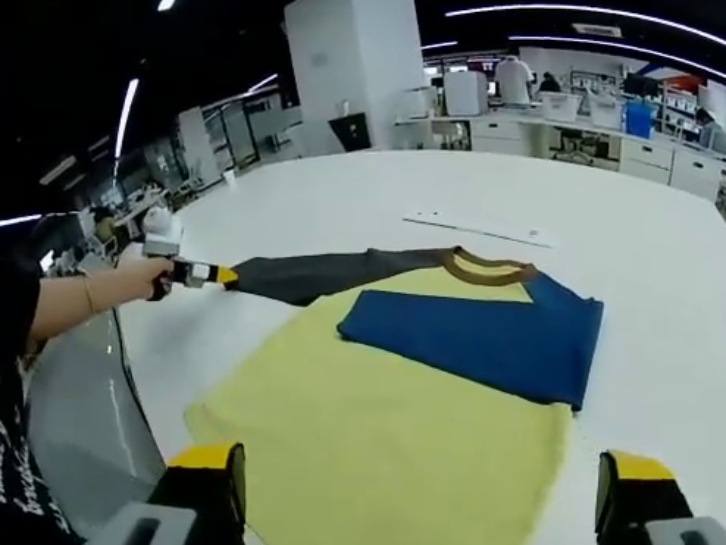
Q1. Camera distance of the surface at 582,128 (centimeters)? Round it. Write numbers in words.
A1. one hundred fifty-four centimetres

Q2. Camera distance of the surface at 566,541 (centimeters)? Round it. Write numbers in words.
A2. twelve centimetres

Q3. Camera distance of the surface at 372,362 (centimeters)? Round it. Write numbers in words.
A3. thirty-two centimetres

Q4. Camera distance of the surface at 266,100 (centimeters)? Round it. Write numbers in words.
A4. five hundred sixty-eight centimetres

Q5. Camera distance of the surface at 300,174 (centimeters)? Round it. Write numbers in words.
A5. one hundred thirty-one centimetres

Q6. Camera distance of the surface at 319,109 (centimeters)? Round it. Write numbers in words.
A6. two hundred ninety-six centimetres

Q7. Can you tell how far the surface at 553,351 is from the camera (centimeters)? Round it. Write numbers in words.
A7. twenty-six centimetres

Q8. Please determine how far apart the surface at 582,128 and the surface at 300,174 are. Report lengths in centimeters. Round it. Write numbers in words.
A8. one hundred eighty-one centimetres

